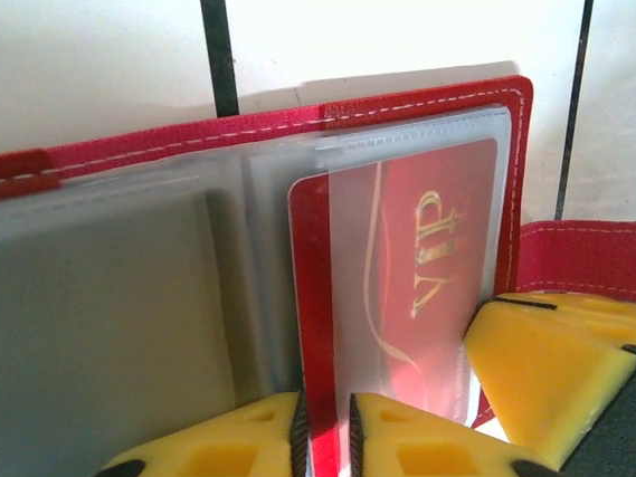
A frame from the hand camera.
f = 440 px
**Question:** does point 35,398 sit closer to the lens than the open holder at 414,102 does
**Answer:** Yes

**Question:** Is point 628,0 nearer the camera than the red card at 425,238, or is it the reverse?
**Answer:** The red card at 425,238

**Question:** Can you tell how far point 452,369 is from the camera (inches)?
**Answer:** About 4.4 in

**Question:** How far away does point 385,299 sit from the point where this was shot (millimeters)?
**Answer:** About 90 mm

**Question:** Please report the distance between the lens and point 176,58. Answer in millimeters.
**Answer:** About 68 mm

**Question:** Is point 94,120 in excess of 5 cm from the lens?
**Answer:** Yes

